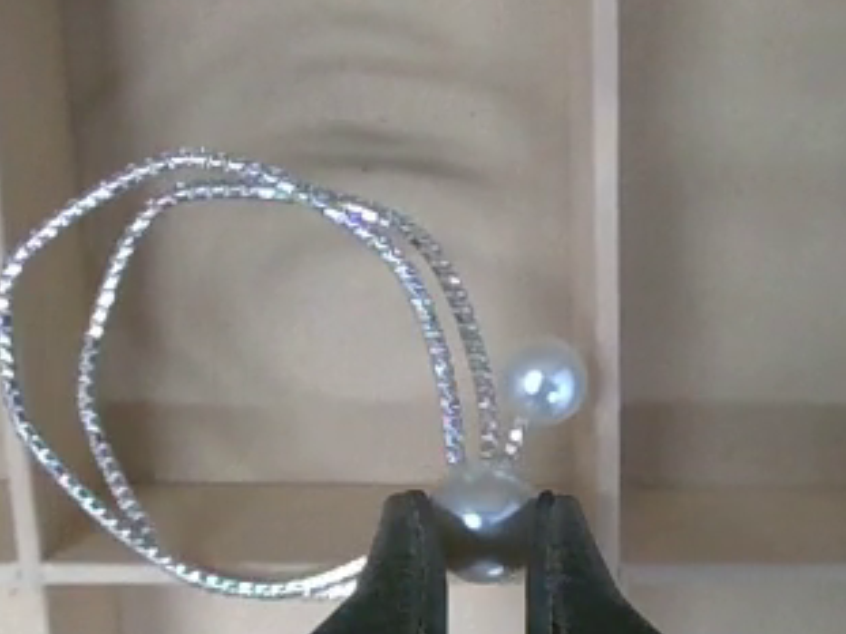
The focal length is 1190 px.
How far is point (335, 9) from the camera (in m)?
0.17
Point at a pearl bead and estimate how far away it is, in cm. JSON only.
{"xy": [485, 496], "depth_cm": 13.8}
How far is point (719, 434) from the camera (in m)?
0.19
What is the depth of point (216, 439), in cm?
18.9
